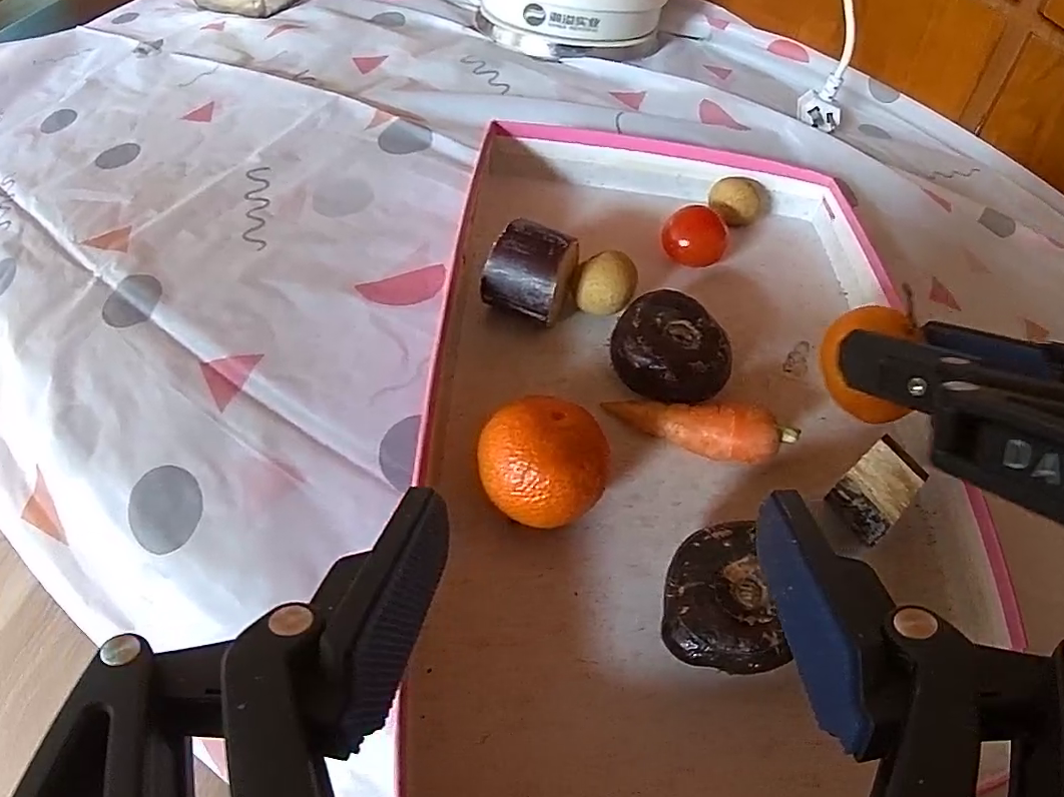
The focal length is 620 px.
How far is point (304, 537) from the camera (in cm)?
16.2
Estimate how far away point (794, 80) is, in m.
0.467
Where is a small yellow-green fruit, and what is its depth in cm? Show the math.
Position in the image: (607, 282)
Edges: (607, 250), (607, 314)
Size in pixels = 314 - 250 = 64 px
Real size ≈ 2.4 cm
Depth = focal length × real size / size in pixels = 620 × 2.4 / 64 = 23.2 cm
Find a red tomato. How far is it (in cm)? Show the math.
Position in the image: (691, 237)
Edges: (671, 214), (717, 260)
Size in pixels = √((717 - 671)² + (260 - 214)²) = 65 px
Real size ≈ 2.8 cm
Depth = focal length × real size / size in pixels = 620 × 2.8 / 65 = 26.7 cm
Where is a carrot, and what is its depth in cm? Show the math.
Position in the image: (718, 432)
Edges: (633, 427), (797, 436)
Size in pixels = √((797 - 633)² + (436 - 427)²) = 164 px
Real size ≈ 5.7 cm
Depth = focal length × real size / size in pixels = 620 × 5.7 / 164 = 21.5 cm
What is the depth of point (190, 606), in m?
0.142
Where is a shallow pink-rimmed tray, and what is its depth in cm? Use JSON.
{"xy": [563, 752], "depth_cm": 13.6}
